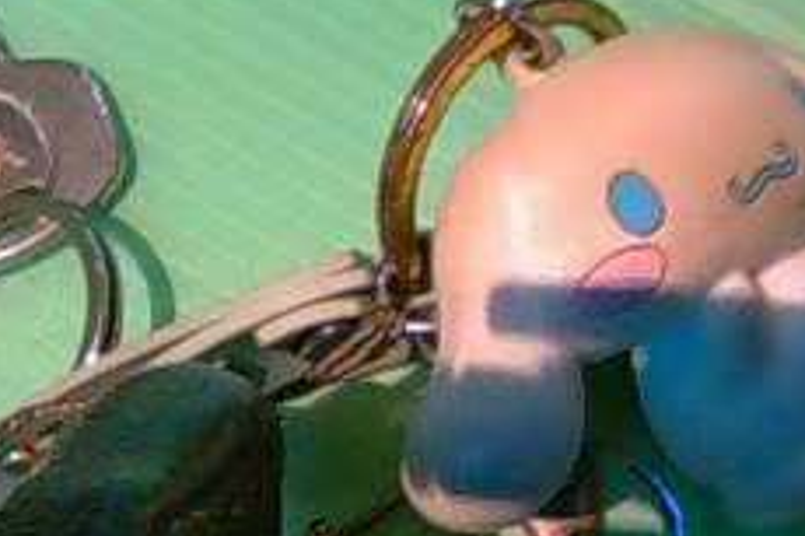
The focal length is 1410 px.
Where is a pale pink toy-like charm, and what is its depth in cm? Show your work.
Position in the image: (684, 201)
Opposite edges: (682, 467), (737, 36)
Span in pixels = √((737 - 682)² + (467 - 36)²) = 434 px
Actual span ≈ 3.3 cm
Distance = focal length × actual span / span in pixels = 1410 × 3.3 / 434 = 10.7 cm
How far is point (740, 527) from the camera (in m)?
0.12
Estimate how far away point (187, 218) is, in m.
0.13
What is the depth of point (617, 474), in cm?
11.9
